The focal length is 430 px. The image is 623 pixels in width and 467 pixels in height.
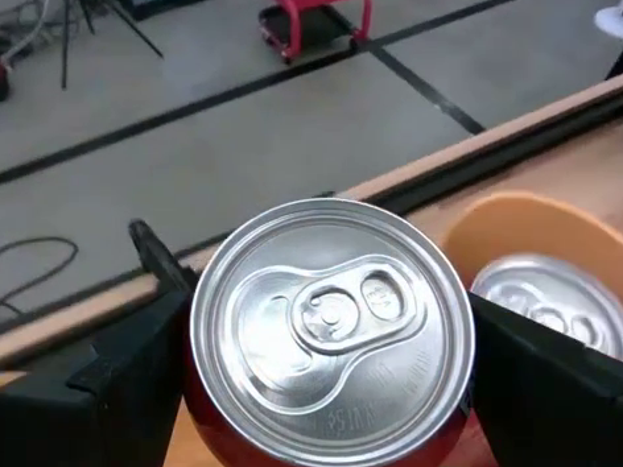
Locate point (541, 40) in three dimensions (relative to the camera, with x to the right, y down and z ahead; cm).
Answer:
(119.4, -100.6, 229.6)

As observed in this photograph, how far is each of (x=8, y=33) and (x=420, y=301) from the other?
2.96 meters

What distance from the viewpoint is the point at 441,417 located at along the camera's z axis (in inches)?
2.88

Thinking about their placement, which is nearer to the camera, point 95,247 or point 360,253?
point 360,253

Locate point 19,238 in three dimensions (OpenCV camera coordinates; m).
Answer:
(-1.033, 0.016, 1.435)

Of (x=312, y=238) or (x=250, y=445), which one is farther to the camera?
(x=312, y=238)

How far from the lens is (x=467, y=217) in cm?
20.4

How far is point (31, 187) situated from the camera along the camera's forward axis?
5.189 ft

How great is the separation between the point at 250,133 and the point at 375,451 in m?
1.81

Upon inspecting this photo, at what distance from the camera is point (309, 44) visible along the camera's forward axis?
212.9 centimetres

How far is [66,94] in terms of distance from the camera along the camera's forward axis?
195.3cm

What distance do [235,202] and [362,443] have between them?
5.013 ft

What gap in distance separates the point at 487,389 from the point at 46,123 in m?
2.18

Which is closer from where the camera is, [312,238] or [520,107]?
[312,238]

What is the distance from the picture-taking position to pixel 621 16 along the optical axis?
2.42 metres

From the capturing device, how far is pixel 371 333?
0.08 m

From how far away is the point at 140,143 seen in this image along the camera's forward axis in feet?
5.75
